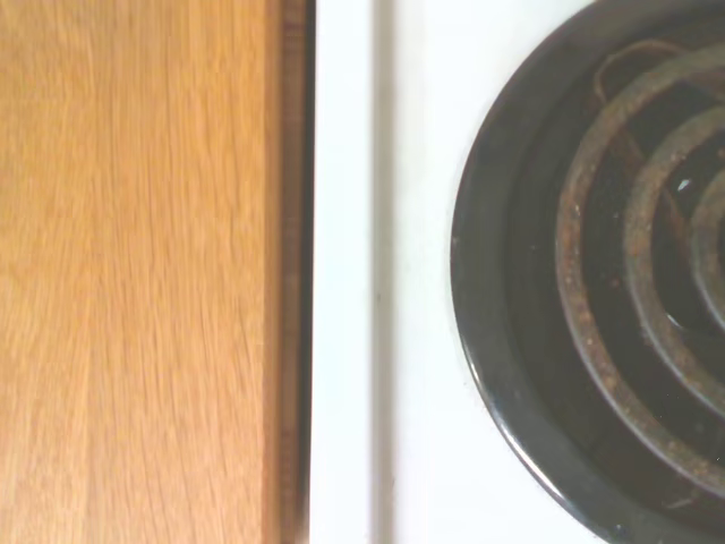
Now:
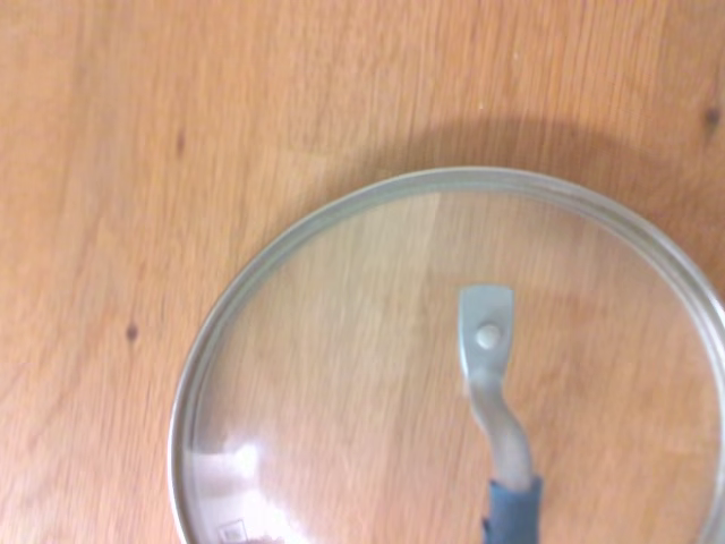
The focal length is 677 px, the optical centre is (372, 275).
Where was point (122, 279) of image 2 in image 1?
out of view
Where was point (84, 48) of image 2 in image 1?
out of view
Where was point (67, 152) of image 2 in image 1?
out of view
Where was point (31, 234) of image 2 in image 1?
out of view
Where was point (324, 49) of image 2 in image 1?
out of view
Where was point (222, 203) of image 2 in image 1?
out of view
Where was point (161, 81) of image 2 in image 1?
out of view
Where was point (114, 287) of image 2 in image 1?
out of view
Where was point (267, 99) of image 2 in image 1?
out of view
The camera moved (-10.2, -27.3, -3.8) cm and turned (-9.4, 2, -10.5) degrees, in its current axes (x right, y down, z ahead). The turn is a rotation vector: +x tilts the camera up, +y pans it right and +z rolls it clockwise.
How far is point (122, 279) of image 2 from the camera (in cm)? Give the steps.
In image 1: out of view, so can't triangulate
Estimated depth: about 21.0 cm
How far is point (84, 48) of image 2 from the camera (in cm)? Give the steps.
In image 1: out of view, so can't triangulate
Estimated depth: about 20.1 cm
